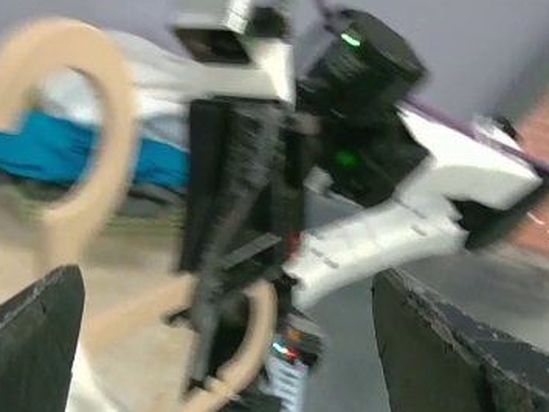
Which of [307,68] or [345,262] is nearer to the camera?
[307,68]

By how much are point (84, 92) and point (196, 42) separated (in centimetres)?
46.8

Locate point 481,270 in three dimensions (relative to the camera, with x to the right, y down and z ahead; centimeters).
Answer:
(31.0, 9.7, 93.7)

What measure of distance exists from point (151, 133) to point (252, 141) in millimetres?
488

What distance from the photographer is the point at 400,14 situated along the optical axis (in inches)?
30.59

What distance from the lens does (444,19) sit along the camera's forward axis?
0.778 meters

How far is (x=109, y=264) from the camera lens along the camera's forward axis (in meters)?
0.740

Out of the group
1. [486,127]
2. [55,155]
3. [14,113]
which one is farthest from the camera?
[55,155]

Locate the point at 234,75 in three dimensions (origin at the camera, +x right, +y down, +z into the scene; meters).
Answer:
(-0.023, -0.076, 0.349)

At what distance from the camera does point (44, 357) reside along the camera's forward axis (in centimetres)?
11.6

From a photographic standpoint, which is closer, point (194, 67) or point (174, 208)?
point (194, 67)

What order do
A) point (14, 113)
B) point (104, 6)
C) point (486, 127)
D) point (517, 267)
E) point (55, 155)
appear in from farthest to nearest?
1. point (517, 267)
2. point (104, 6)
3. point (55, 155)
4. point (486, 127)
5. point (14, 113)

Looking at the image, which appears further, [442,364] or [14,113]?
[14,113]

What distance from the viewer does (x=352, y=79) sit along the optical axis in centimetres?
40.4

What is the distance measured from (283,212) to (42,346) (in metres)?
0.245

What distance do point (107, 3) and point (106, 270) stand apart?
1.150 feet

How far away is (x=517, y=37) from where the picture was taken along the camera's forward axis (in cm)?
78.9

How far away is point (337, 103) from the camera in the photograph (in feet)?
1.365

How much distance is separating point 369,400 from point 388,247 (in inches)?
8.42

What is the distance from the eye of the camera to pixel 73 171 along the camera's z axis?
26.16 inches

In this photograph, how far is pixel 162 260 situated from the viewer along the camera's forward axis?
76.9 cm

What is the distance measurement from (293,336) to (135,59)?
1.349ft

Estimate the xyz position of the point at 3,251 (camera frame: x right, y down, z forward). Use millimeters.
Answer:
(-325, 55, 703)
